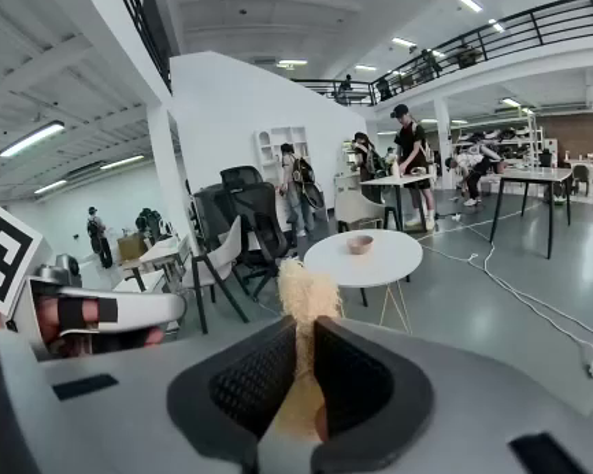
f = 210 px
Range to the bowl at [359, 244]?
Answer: around 86.1cm
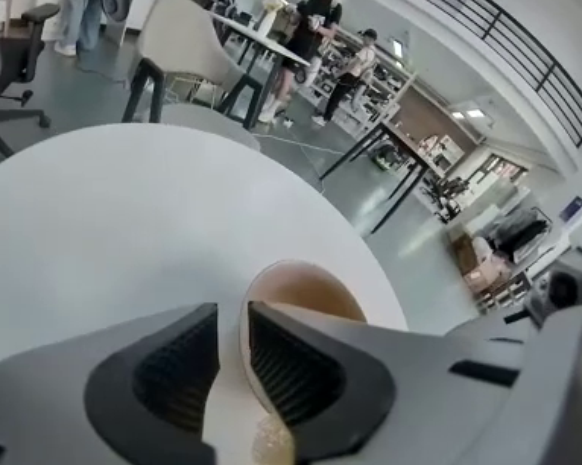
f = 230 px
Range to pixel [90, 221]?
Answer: around 13.5cm
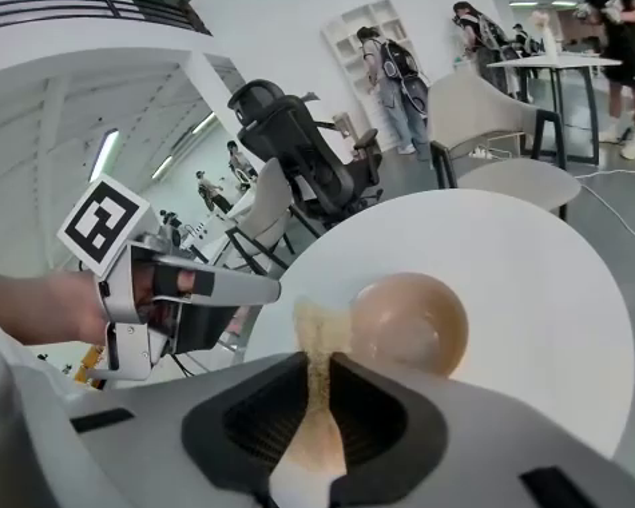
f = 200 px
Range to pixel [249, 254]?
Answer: around 117.3cm
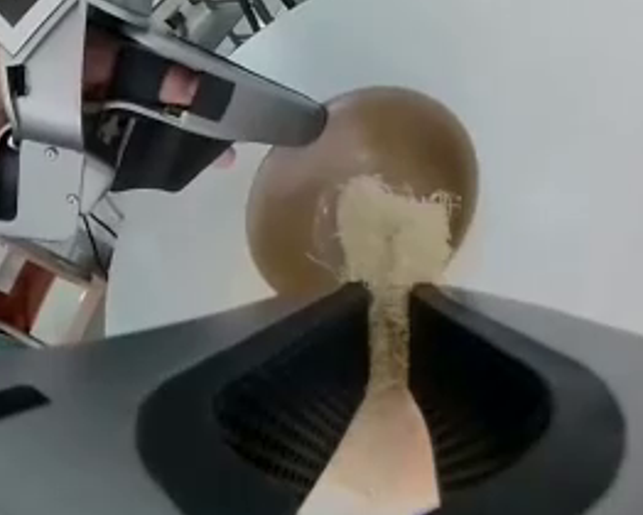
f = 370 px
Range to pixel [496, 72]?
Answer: around 20.7cm
